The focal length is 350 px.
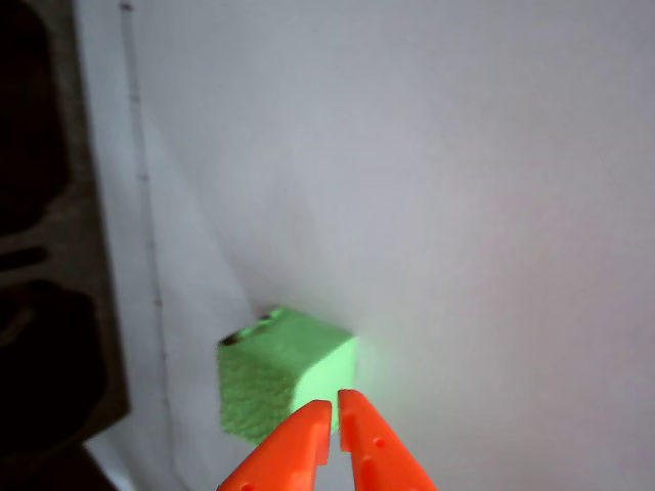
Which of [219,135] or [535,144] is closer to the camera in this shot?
[535,144]

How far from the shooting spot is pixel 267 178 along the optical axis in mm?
139

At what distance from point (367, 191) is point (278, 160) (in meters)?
0.04

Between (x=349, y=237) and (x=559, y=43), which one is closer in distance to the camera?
(x=559, y=43)

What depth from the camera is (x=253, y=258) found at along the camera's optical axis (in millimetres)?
157

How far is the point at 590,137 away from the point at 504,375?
69mm

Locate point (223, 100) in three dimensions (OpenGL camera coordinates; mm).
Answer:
(-41, 60, -143)

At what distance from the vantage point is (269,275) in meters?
0.15

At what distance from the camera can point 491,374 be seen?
0.11 metres

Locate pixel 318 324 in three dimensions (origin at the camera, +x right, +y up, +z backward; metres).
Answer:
(-0.003, -0.029, -0.140)

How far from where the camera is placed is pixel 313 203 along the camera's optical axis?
0.424 feet

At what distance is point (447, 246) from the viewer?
0.10 metres

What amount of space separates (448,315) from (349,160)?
0.06m

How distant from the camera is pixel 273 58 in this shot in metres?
0.12

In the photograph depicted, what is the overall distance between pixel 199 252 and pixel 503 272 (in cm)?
13.9

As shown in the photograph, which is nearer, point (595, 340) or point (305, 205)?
point (595, 340)

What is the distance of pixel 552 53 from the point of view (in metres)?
0.08

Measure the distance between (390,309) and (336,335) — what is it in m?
0.02

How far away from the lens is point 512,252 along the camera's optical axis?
0.315 ft

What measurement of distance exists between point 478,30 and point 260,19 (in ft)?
0.24

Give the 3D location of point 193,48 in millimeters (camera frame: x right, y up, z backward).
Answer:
(-53, 82, -145)
